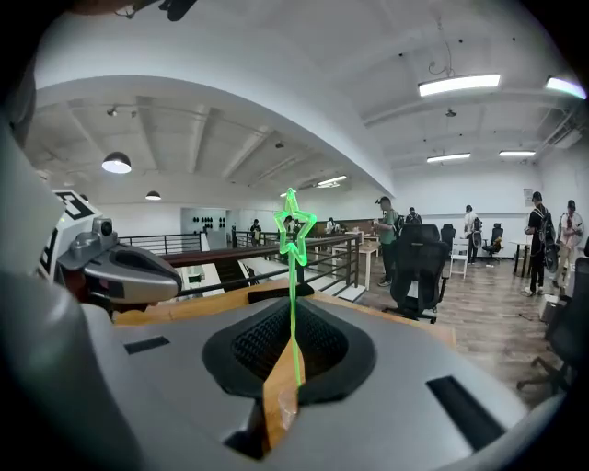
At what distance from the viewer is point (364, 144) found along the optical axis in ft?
7.635

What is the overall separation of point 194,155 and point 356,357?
555.4 centimetres

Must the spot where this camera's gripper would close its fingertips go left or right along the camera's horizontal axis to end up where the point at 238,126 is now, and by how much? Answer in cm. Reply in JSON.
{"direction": "left", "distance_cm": 136.7}

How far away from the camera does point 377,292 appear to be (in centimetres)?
206.2

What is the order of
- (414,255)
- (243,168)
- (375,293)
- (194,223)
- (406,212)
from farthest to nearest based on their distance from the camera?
(194,223), (243,168), (406,212), (375,293), (414,255)

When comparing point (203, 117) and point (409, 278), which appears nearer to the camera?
point (409, 278)

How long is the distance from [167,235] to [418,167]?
9783 mm

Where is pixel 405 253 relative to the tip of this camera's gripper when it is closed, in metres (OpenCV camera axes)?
(0.988, 0.126, 0.945)

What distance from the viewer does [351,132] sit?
6.395 ft

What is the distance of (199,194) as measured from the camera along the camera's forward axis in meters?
5.408

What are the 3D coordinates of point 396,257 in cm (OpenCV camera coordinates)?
(96.4, 22.7, 115.8)

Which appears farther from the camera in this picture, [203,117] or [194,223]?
[194,223]

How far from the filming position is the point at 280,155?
4.031 meters

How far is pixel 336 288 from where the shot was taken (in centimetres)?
202.8

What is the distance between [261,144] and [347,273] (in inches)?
151.69

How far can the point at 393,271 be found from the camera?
130.3cm

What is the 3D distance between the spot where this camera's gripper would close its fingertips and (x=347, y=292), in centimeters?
218.9

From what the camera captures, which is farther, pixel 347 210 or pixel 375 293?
pixel 347 210

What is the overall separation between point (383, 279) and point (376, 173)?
2.285 meters

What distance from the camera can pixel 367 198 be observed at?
16.551ft

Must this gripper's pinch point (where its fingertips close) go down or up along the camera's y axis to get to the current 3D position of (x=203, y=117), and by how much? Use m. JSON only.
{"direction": "up", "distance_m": 2.595}

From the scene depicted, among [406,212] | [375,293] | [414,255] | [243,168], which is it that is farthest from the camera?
[243,168]

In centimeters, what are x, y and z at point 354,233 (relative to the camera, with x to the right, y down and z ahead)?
(111.9, -0.4, 251.5)

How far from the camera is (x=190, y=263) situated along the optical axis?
674 mm

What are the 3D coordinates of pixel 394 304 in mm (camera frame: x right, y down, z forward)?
(1444, 1048, 1656)

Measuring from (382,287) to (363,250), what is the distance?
0.864m

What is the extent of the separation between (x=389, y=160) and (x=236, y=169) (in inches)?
216.32
